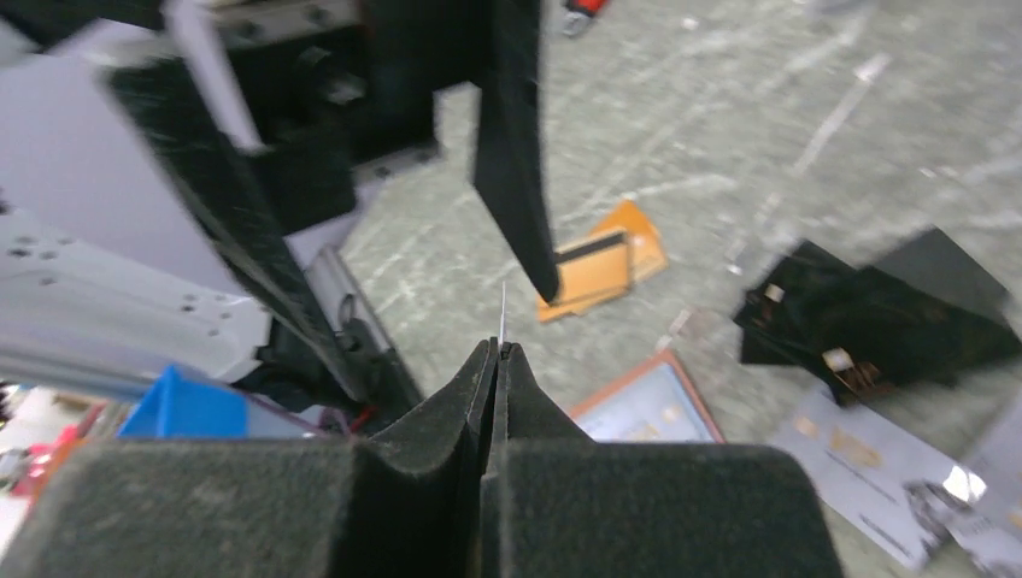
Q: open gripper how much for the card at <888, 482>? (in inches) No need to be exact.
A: 2in
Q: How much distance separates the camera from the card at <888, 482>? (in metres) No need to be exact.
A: 0.27m
